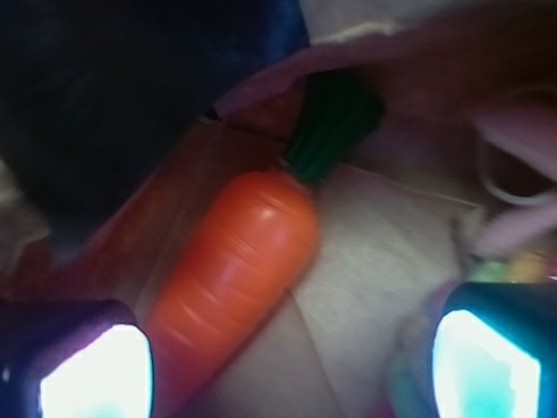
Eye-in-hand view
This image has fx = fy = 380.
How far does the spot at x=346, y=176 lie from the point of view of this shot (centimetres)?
12.5 centimetres
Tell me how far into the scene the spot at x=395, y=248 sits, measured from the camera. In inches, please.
4.6 inches
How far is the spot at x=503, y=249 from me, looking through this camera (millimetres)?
101 millimetres
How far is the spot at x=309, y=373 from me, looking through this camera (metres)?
0.114 metres
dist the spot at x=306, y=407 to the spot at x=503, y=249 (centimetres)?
7.2 centimetres
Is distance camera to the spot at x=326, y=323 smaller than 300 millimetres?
yes
